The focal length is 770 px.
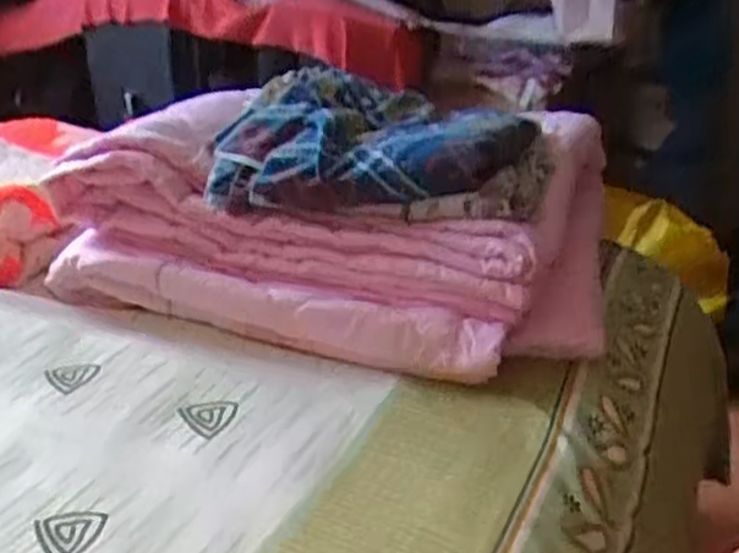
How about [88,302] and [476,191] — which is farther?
[88,302]

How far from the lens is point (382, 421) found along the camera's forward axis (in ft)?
2.082

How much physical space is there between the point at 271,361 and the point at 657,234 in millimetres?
896

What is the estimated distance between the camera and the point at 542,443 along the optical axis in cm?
60.6

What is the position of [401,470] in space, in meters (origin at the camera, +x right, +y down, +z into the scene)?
(0.025, 0.147, 0.585)

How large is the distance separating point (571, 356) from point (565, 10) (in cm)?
76.4

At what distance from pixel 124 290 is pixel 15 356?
0.394 ft

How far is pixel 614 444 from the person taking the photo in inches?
24.95

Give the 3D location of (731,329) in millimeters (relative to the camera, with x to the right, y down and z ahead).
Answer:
(667, 98, 1423)

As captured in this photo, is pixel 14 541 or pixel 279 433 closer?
pixel 14 541

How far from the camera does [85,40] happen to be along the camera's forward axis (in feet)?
5.641

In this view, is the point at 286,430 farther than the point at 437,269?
No

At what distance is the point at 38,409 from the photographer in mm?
658

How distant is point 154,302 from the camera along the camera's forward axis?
781 millimetres

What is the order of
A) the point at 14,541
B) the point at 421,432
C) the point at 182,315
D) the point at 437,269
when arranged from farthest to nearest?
the point at 182,315, the point at 437,269, the point at 421,432, the point at 14,541

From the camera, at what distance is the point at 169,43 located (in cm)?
167.9

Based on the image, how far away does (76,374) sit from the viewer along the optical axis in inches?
27.66

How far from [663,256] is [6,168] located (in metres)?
1.055

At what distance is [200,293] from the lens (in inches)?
28.92

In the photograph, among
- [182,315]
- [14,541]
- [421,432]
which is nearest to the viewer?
[14,541]

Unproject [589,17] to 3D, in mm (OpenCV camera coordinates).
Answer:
(362, -427, 1272)

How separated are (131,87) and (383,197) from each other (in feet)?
3.886

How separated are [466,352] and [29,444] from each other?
36.5cm
